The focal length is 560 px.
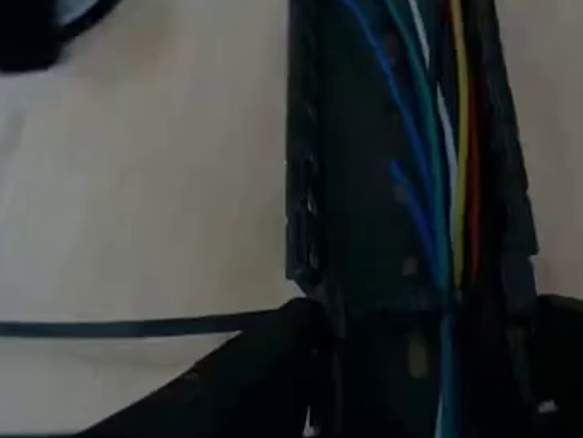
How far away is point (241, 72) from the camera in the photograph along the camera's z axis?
0.705 feet

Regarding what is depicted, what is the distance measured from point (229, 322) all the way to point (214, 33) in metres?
0.122

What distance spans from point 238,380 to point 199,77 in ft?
0.569

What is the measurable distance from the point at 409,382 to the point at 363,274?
0.085 ft

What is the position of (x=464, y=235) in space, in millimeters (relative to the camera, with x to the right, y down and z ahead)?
(37, 3, 114)

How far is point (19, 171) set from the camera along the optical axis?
239 millimetres

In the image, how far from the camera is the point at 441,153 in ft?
0.408

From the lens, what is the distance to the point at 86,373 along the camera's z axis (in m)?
0.184

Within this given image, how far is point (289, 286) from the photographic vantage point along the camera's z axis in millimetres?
168

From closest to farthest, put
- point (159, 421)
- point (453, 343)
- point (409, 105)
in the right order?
point (159, 421) < point (453, 343) < point (409, 105)

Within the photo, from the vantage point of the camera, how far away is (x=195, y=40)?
0.233m

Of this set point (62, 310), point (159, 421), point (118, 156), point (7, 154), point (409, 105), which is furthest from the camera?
point (7, 154)

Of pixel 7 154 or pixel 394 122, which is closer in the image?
pixel 394 122

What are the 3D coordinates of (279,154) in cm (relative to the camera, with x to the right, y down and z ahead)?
(-0.3, -2.2, 19.1)

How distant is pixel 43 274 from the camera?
0.210 meters

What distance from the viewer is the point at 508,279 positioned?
93mm

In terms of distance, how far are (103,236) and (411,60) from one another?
125mm

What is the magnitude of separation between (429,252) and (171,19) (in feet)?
0.575

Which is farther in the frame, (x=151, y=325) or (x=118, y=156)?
(x=118, y=156)

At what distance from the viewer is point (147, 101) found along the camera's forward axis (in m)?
0.228

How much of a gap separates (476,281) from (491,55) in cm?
5.0

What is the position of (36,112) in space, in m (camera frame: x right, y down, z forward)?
(-0.105, -0.045, 0.252)
